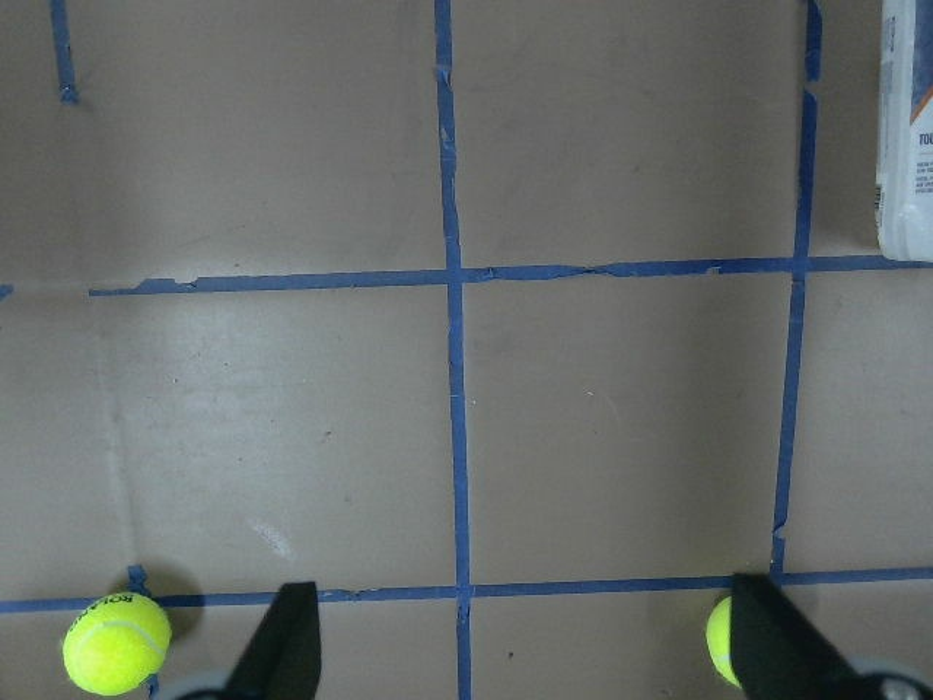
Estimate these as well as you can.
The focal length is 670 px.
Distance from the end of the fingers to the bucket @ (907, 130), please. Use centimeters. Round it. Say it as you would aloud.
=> thirty-nine centimetres
